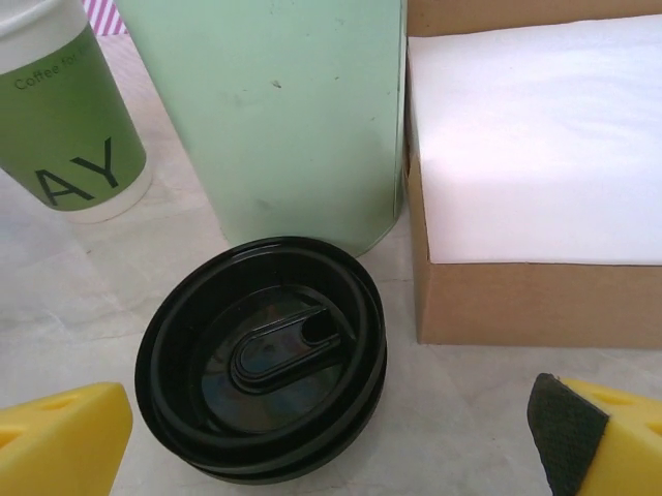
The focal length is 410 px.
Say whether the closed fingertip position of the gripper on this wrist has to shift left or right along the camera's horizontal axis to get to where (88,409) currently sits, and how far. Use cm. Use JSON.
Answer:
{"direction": "left", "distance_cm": 4.8}

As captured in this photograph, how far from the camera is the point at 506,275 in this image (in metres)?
0.125

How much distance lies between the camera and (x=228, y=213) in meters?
0.192

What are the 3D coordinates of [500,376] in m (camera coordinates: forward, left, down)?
(0.158, -0.068, 0.050)

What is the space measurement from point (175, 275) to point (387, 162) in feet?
0.400

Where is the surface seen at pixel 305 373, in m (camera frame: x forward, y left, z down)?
(0.147, 0.007, 0.045)

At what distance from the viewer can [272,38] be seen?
0.117 metres

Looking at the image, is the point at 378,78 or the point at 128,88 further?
the point at 128,88

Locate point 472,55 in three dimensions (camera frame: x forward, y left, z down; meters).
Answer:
(0.237, -0.086, -0.114)

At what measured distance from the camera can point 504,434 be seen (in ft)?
0.476

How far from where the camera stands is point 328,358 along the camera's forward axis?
0.483 feet

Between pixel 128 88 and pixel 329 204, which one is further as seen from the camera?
pixel 128 88

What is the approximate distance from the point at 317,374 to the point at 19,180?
7.65 inches

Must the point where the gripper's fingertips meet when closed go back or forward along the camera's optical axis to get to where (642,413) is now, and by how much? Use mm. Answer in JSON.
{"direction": "back", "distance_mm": 22}

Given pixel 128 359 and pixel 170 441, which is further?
pixel 128 359

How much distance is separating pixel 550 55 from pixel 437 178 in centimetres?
12.5

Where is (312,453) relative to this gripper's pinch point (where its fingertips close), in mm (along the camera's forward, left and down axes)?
(28, 5, 26)

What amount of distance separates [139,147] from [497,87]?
20.7 cm

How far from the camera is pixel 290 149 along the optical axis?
0.485 feet

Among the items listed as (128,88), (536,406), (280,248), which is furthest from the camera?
(128,88)

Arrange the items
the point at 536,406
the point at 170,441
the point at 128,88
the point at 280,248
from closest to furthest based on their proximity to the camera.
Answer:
the point at 536,406, the point at 170,441, the point at 280,248, the point at 128,88

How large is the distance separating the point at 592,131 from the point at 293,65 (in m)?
0.142

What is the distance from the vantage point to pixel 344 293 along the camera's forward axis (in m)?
0.150

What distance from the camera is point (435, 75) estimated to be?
0.228 metres

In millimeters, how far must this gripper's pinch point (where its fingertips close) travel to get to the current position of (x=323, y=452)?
39

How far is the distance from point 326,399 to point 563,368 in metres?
0.099

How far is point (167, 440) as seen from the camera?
0.413 ft
